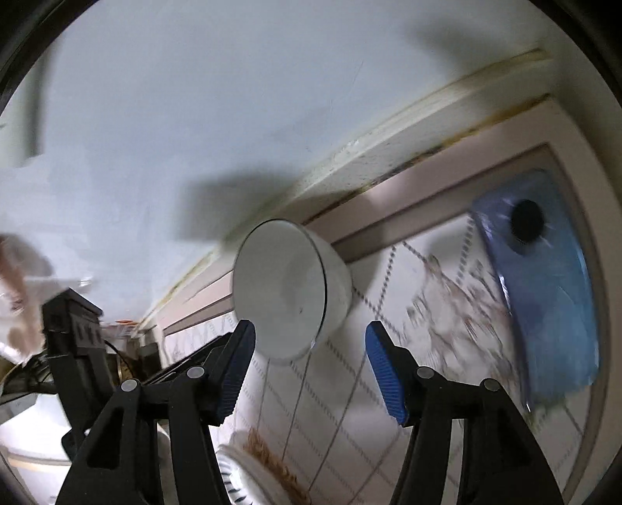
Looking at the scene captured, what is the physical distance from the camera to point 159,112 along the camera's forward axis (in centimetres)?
8.7

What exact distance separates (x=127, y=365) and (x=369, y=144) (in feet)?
2.82

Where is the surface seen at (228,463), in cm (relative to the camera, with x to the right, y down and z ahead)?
(-12.4, 30.4, 25.6)

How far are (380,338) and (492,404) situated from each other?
56mm

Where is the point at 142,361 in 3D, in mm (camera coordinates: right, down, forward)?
(-581, 341, 640)

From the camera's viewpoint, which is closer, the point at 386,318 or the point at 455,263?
the point at 455,263

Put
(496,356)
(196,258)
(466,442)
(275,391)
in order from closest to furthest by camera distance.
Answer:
(466,442) → (496,356) → (275,391) → (196,258)

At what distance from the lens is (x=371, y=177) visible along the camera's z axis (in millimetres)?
184

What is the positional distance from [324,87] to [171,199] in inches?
5.33

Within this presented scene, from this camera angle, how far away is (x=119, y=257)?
0.21m

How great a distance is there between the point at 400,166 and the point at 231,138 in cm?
12.8

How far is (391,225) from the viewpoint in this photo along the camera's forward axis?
178 mm

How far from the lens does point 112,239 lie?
176mm

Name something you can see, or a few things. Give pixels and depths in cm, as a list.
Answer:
- wall [175, 97]: 8.3 cm
- patterned bench [350, 408]: 19.0 cm

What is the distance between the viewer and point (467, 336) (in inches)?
5.30

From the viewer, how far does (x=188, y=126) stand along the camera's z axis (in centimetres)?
10.4

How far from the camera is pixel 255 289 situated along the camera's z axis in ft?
0.73

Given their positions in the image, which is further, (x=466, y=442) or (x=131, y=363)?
(x=131, y=363)
